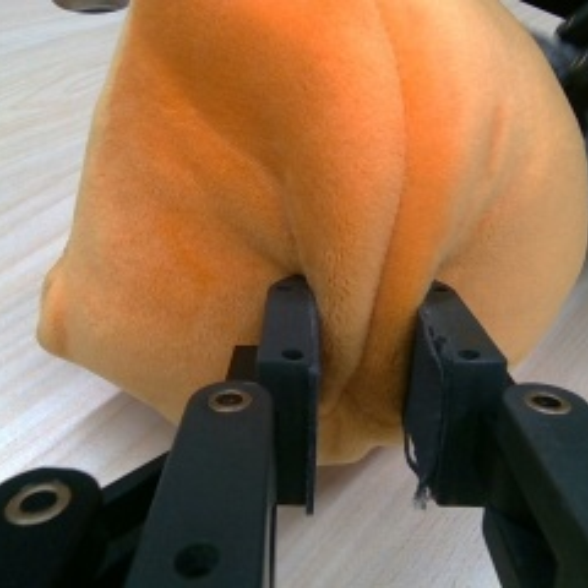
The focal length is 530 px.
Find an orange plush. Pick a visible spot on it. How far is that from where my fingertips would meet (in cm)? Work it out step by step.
Where the fingertips would meet: pixel (356, 329), depth ≈ 11.4 cm
Orange plush: pixel (331, 184), depth ≈ 9.4 cm
Forward = object depth - fingertip depth = 9.4 - 11.4 = -2.0 cm
Right of the fingertips ≈ -0.6 cm
Down from the fingertips ≈ -2.7 cm
Straight-line distance = √(forward² + right² + down²) = √((-2.0)² + (-0.6)² + (-2.7)²) = 3.4 cm
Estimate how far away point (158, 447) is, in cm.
15.2
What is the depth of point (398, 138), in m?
0.10
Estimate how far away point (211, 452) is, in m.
0.06
